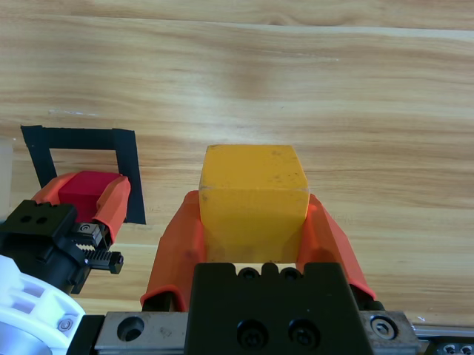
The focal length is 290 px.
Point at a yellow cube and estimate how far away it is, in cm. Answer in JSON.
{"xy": [254, 194], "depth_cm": 11.3}
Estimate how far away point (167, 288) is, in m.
0.087
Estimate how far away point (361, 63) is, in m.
0.228
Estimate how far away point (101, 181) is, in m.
0.259
